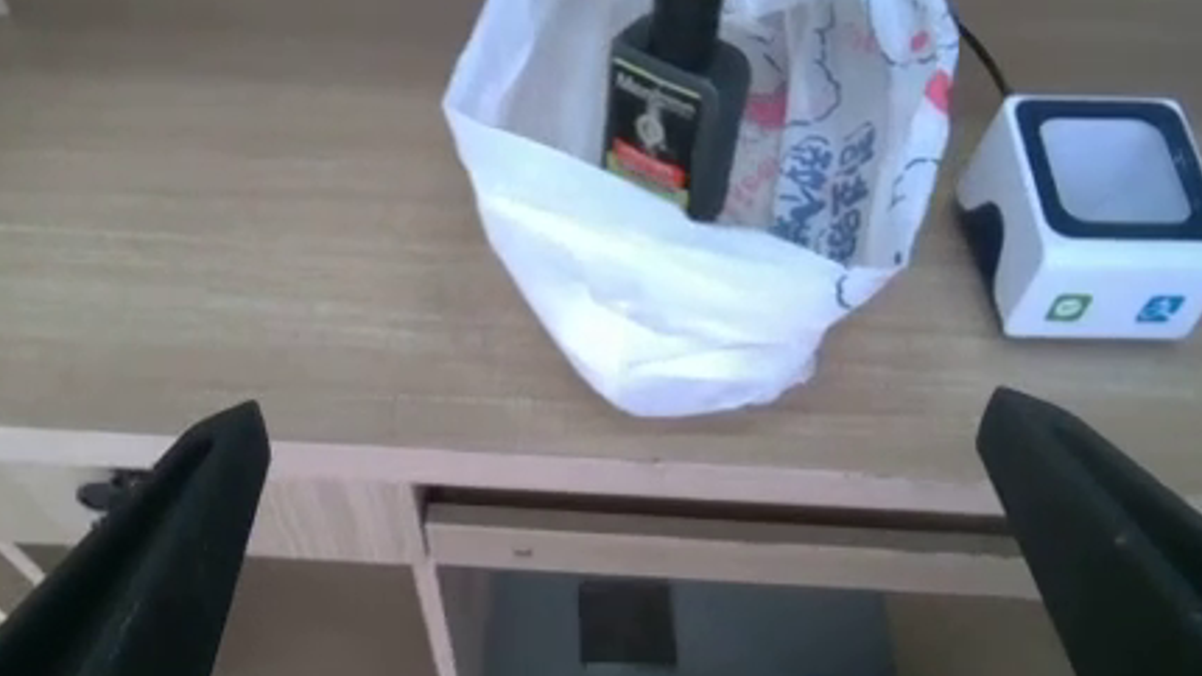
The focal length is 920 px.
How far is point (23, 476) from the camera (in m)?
0.47
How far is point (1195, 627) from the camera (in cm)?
8.6
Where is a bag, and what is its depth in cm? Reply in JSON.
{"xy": [686, 308], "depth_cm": 39.2}
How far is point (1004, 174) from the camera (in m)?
0.46
